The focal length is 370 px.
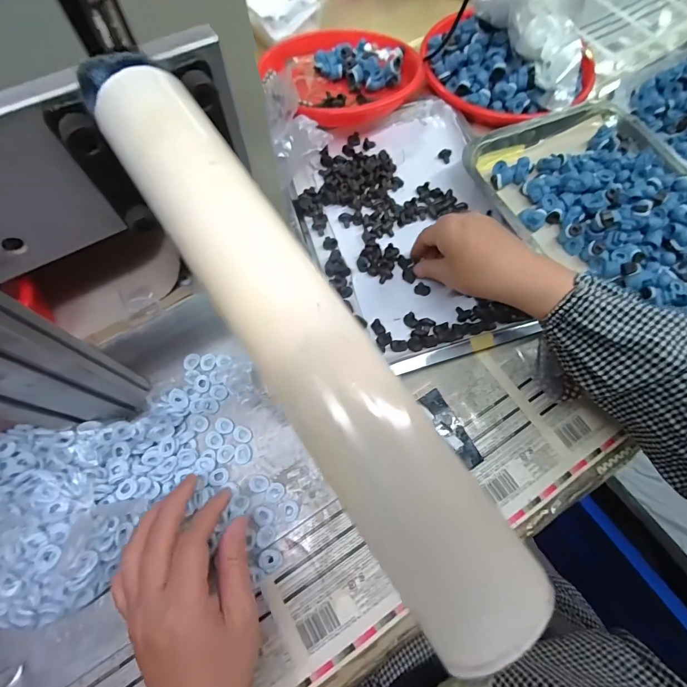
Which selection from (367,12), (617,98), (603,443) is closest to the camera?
(603,443)

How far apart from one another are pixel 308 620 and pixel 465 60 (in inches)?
25.98

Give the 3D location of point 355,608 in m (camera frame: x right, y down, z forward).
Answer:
(0.010, 0.217, 0.305)

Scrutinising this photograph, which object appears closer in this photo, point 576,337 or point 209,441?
point 576,337

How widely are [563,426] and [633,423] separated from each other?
2.60 inches

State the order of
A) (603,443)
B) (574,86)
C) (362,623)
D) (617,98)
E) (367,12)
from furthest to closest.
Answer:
(367,12) → (617,98) → (574,86) → (603,443) → (362,623)

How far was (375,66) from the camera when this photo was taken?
0.499 m

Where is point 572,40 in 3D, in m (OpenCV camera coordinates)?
(0.285, -0.377, 0.464)

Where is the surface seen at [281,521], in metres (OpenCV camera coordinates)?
(-0.052, 0.150, 0.315)

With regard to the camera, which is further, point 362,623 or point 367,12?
point 367,12

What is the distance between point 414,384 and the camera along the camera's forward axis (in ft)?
1.241

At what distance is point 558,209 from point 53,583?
57.0 centimetres

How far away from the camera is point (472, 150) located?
0.432 meters

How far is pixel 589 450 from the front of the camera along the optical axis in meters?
0.353

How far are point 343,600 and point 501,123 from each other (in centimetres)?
57.5

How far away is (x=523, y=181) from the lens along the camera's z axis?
437 millimetres

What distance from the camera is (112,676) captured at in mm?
290

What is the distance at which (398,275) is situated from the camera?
0.422 m

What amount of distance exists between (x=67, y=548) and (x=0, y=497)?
2.48 inches

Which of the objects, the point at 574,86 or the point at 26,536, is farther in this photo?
the point at 574,86

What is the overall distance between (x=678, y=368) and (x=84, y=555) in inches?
17.14

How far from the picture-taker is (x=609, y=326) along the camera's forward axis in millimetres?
271

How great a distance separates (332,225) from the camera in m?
0.442
